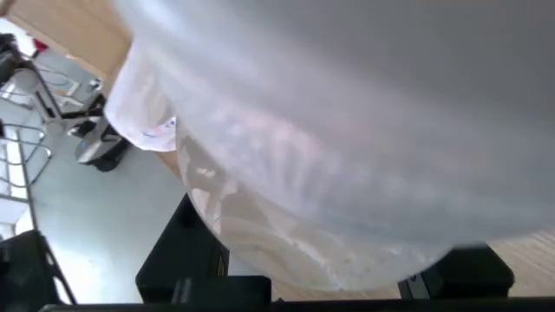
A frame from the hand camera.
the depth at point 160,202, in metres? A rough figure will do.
1.66m.

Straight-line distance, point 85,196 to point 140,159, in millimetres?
562mm.

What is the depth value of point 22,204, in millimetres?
2198mm.

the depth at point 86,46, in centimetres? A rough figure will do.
79cm.

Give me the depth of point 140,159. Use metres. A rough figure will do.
1.95m.

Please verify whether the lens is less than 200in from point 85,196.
Yep.

